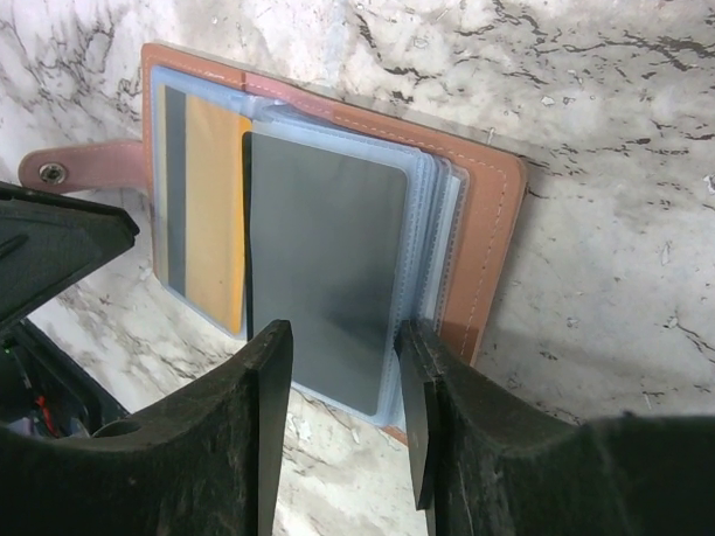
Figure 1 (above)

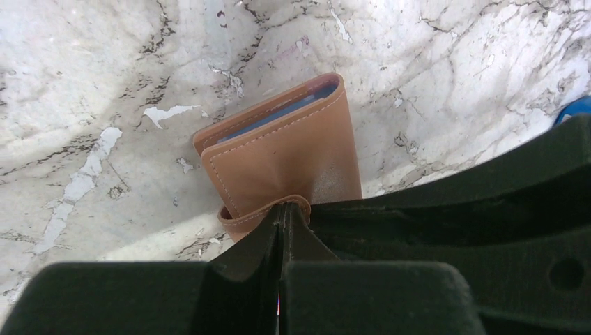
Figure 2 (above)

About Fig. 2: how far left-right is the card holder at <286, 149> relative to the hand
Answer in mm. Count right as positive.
2

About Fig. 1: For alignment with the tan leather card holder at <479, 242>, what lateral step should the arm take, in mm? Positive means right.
35

